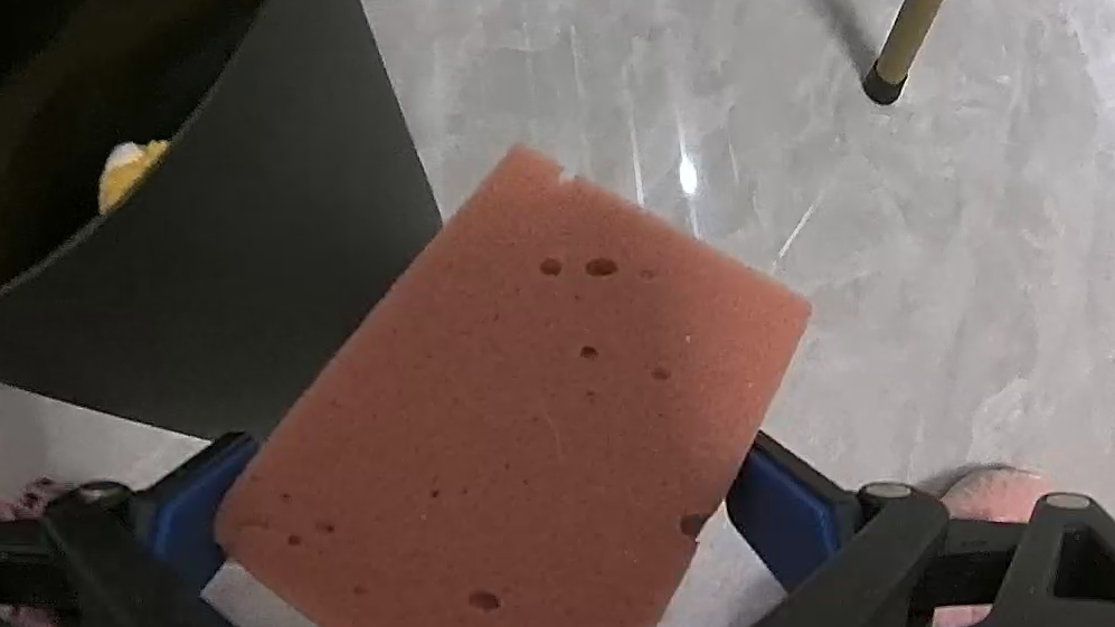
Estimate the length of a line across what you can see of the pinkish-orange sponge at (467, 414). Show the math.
Real size ≈ 6.2 cm
Endpoints: (343, 347), (694, 537)
Apparent size = √((694 − 343)² + (537 − 347)²) = 399 px
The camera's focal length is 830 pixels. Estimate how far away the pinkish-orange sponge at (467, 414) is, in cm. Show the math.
Depth = focal length × real size ÷ apparent size = 830 × 6.2 ÷ 399 = 12.9 cm
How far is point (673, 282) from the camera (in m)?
0.141
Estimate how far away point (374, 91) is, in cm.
27.1
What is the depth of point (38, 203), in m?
0.365
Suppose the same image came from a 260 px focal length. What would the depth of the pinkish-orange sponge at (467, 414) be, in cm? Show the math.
Depth = focal length × real size ÷ apparent size = 260 × 6.2 ÷ 399 = 4.0 cm
